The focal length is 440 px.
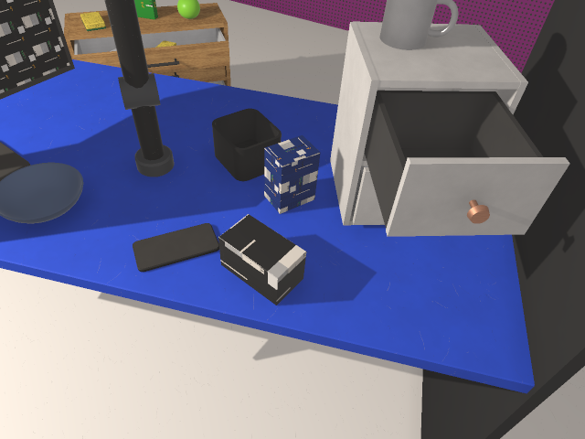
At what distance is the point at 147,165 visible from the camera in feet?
2.967

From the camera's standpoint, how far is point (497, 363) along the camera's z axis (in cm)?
67.8

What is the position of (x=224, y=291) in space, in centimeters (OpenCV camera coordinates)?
(-11.4, 12.0, 74.3)

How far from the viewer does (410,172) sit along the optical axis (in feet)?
1.783

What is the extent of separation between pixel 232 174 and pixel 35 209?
0.383 meters

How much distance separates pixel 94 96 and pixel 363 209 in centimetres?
76.6

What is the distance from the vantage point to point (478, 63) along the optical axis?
69.4 cm

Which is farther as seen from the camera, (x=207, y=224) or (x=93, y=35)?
(x=93, y=35)

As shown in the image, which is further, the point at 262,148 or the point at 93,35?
the point at 93,35

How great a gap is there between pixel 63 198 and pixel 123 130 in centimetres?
24.5

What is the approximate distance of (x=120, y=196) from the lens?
88.6cm

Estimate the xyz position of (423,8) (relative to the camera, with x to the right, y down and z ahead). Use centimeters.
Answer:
(19.8, -31.7, 66.8)

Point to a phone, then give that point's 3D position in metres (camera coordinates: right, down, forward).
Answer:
(175, 247), at (-0.210, 0.050, 0.792)

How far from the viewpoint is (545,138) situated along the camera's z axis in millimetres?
802

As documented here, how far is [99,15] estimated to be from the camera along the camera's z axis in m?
1.632

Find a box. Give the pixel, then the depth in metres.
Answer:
(291, 173), 0.812 metres

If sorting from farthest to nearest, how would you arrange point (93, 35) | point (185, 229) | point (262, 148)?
point (93, 35)
point (262, 148)
point (185, 229)

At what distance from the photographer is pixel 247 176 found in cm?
92.7

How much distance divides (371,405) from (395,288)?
672 mm

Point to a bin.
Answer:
(244, 135)
